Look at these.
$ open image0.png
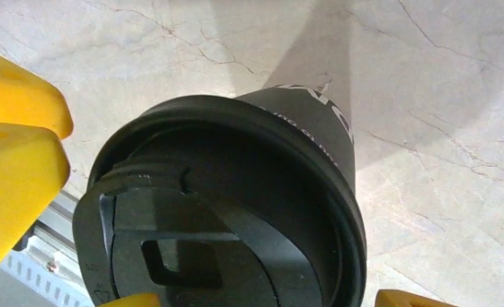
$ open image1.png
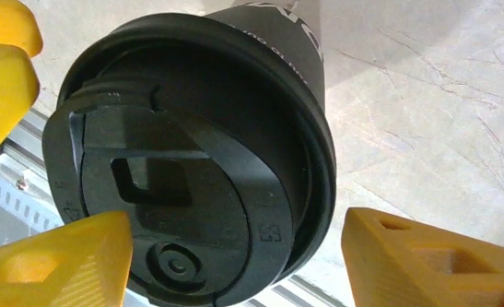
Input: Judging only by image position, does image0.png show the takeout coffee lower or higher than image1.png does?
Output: lower
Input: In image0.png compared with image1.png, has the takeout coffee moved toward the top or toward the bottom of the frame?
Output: toward the bottom
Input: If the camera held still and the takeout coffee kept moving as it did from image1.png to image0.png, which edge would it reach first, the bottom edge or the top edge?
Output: the bottom edge
